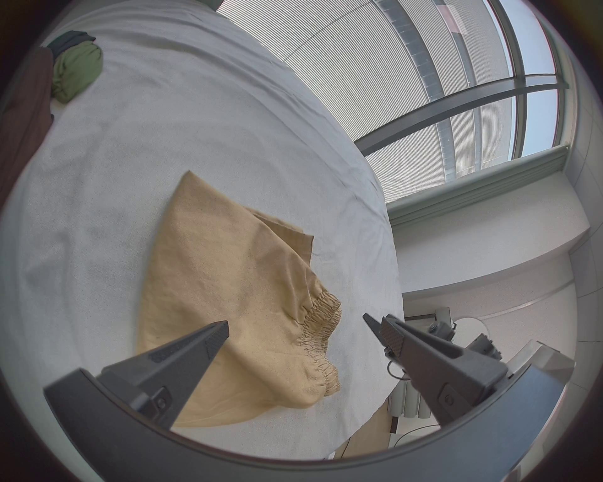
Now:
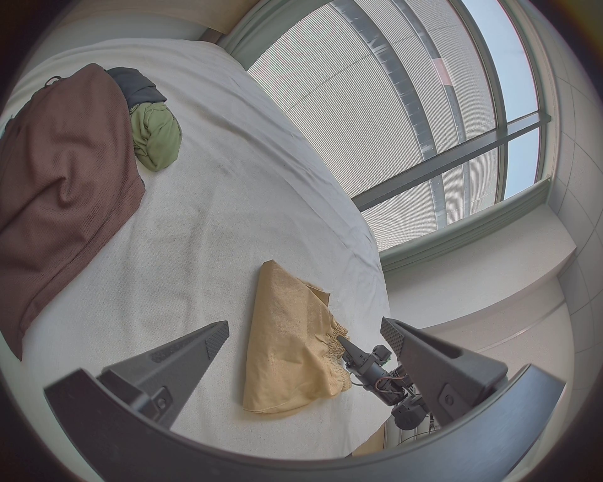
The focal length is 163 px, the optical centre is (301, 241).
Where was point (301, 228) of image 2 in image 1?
[272, 149]
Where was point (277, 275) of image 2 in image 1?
[189, 192]
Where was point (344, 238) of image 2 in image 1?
[341, 176]
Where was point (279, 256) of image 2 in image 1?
[226, 179]
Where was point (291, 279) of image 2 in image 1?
[224, 201]
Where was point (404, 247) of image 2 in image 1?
[412, 198]
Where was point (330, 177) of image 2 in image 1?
[324, 111]
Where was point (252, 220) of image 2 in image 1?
[182, 131]
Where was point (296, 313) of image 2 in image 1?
[226, 260]
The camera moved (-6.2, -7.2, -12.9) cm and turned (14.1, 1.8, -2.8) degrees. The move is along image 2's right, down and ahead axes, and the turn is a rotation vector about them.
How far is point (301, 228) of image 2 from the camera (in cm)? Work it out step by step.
In image 1: (272, 149)
Lens distortion: too large to triangulate
Depth by eye ≈ 46.1 cm
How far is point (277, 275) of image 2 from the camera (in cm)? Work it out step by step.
In image 1: (189, 192)
Lens distortion: too large to triangulate
Depth by eye ≈ 26.4 cm
